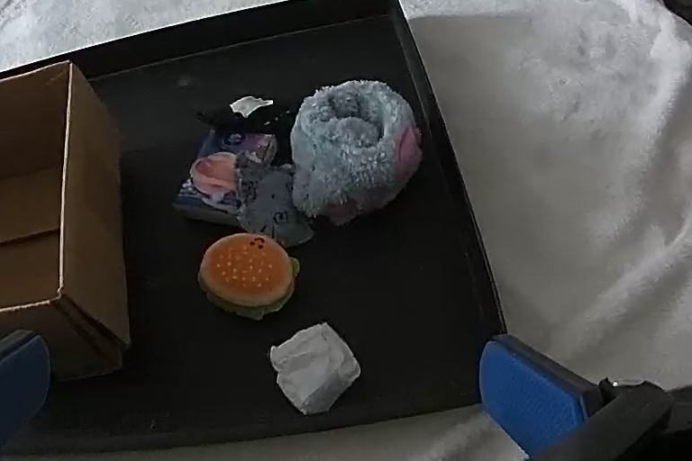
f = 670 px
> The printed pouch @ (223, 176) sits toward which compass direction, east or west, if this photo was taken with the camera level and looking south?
east
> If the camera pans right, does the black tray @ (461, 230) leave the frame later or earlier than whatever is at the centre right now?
later
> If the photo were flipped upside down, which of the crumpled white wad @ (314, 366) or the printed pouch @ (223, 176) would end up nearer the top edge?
the crumpled white wad
